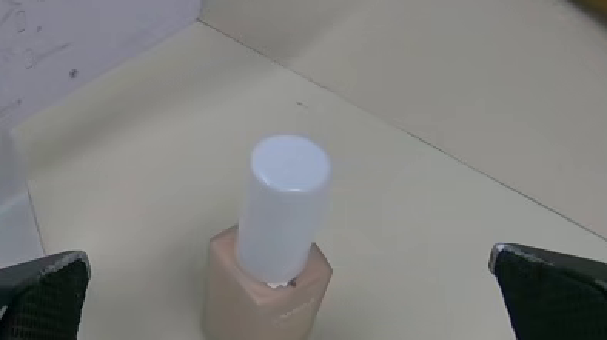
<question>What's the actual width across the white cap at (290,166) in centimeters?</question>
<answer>2.2 cm</answer>
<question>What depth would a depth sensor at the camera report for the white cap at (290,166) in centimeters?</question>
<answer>16.9 cm</answer>
